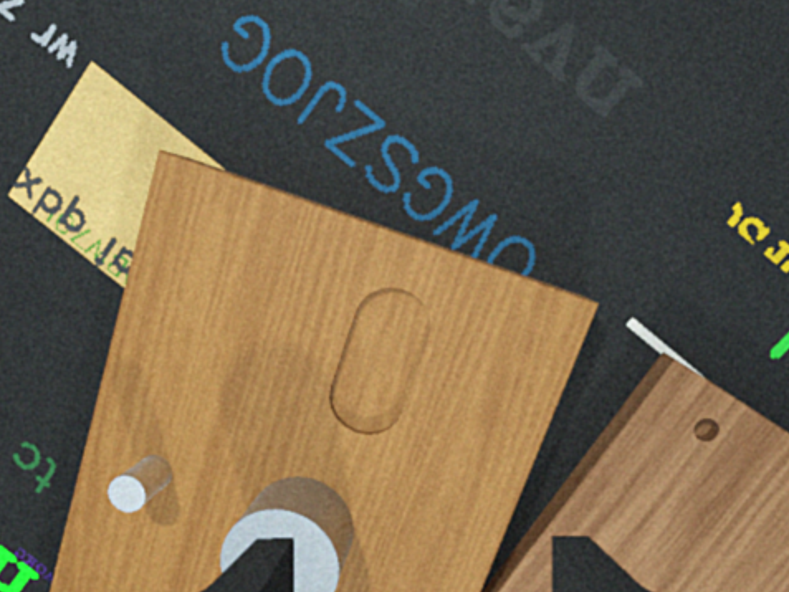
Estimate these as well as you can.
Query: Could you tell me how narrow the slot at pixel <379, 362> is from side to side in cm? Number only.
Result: 3
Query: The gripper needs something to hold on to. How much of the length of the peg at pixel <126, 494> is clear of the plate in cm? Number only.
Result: 2
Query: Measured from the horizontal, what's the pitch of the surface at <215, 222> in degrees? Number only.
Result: 0
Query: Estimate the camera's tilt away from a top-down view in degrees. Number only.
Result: 9
